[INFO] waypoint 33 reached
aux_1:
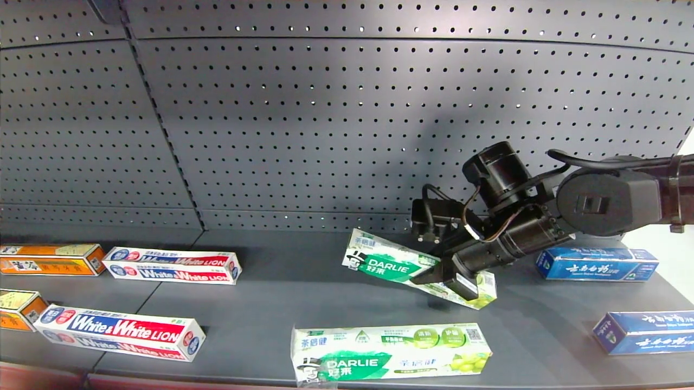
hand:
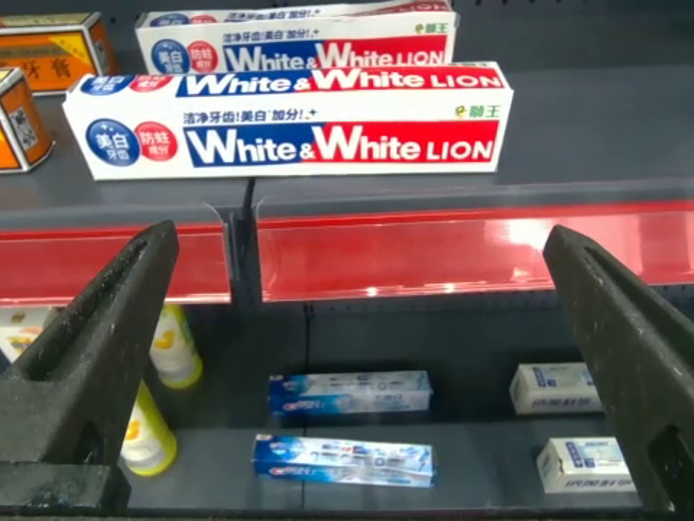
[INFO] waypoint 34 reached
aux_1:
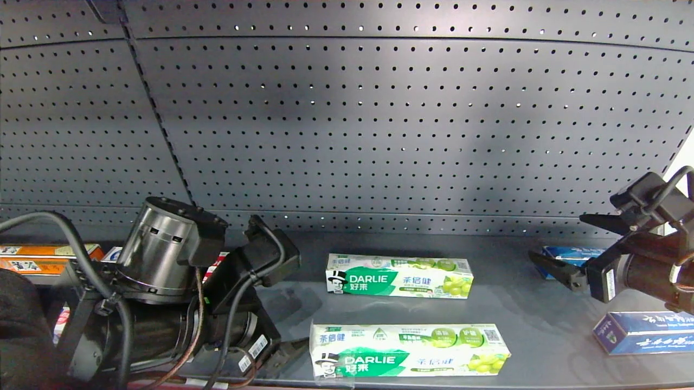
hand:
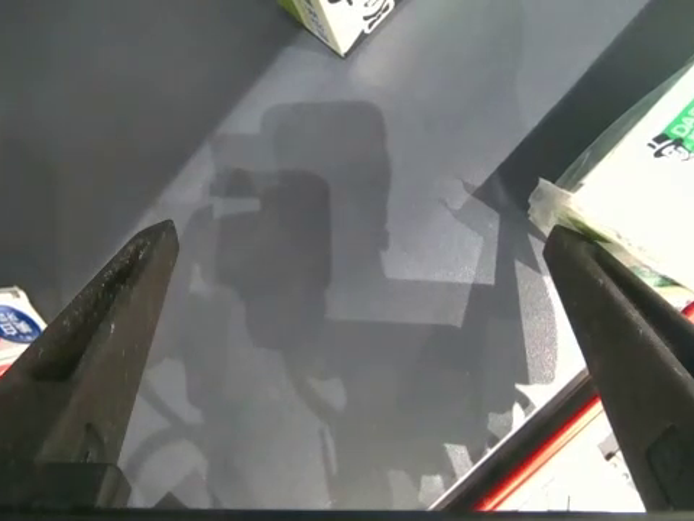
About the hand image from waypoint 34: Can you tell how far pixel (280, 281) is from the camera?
163 millimeters

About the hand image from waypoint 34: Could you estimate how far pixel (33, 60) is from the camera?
181 millimeters

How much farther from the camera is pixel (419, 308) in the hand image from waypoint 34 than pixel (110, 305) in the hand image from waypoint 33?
59 millimeters

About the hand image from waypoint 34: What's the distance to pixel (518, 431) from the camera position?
147 millimeters

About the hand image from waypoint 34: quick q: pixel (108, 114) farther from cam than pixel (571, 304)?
yes

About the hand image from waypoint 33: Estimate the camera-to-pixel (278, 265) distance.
226 millimeters

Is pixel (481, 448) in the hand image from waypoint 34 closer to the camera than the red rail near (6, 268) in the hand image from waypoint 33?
yes

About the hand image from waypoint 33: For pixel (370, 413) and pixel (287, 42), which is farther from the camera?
pixel (370, 413)

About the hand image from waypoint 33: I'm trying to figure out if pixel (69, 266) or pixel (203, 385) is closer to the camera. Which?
pixel (69, 266)

